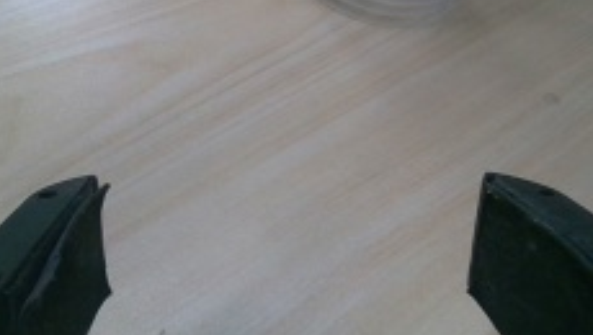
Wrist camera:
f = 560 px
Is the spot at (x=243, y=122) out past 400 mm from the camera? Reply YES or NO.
NO
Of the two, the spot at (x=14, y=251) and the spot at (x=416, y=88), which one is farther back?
spot at (x=416, y=88)
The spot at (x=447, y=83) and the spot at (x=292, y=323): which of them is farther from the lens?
spot at (x=447, y=83)
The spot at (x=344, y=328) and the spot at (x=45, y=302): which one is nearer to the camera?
spot at (x=45, y=302)
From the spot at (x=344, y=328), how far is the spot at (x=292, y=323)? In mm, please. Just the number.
14
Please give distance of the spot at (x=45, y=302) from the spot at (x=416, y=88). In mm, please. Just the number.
174
